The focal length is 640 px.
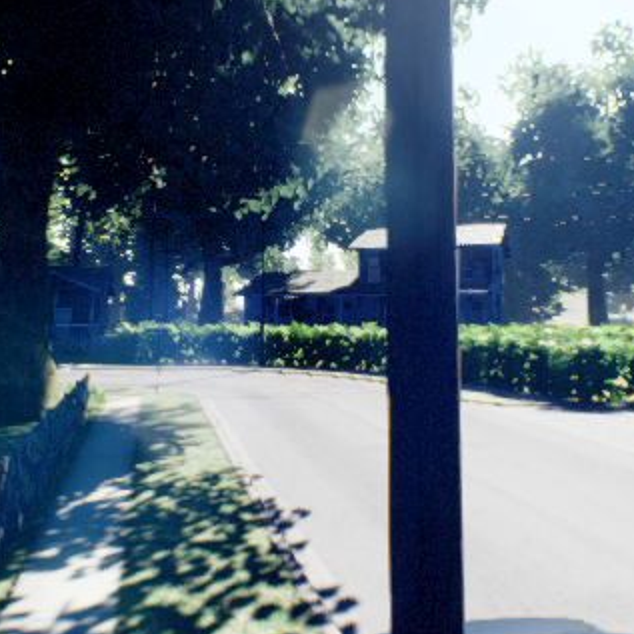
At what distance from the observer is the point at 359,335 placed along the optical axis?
114ft

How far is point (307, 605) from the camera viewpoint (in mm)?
7017

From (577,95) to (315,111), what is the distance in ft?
197

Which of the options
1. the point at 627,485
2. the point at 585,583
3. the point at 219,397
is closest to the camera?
the point at 585,583

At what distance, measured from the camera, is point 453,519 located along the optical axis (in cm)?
193

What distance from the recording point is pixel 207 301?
7113 centimetres

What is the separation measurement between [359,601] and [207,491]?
4362 mm

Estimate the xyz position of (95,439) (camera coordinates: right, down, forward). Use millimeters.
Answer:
(-5310, 2827, 15265)

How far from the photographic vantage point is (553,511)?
1076 centimetres

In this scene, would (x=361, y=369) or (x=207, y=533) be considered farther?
(x=361, y=369)

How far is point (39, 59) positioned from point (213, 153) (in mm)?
7549

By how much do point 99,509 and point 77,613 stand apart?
3.47m

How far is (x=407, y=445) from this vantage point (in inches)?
75.5

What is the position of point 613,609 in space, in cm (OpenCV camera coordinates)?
(312, 305, 740)

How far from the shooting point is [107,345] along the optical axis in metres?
56.8

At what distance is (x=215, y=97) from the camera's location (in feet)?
62.5

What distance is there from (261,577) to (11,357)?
510 inches

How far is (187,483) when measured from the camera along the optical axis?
456 inches

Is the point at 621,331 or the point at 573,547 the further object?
the point at 621,331

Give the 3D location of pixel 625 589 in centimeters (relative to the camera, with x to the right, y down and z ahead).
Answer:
(348, 305, 791)

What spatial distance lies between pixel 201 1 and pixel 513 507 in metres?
15.2

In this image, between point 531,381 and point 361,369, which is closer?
point 531,381

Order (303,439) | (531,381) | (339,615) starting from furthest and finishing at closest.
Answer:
1. (531,381)
2. (303,439)
3. (339,615)
